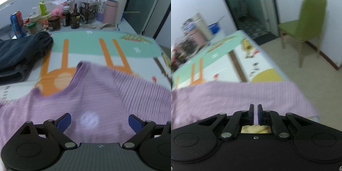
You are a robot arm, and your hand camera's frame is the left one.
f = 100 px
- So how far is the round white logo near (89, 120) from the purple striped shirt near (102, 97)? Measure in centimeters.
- approx 6.4 cm
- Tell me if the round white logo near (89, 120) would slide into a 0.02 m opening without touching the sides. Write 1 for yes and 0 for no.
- 0
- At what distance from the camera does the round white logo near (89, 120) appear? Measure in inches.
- 8.7 in.
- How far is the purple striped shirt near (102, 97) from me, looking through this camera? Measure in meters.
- The depth is 0.250 m.
